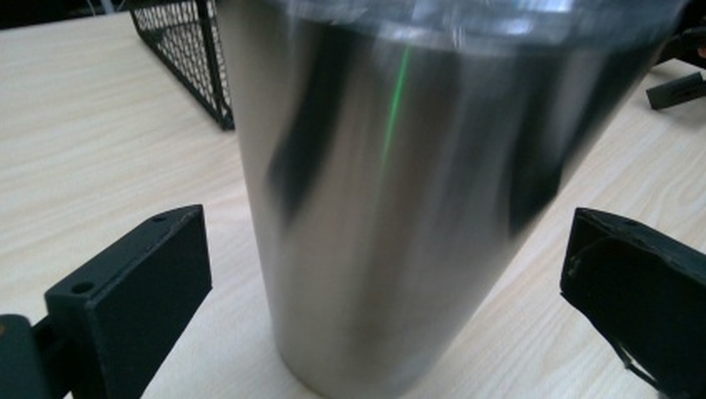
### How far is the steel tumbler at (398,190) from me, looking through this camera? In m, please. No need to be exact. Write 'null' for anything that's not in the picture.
0.07 m.

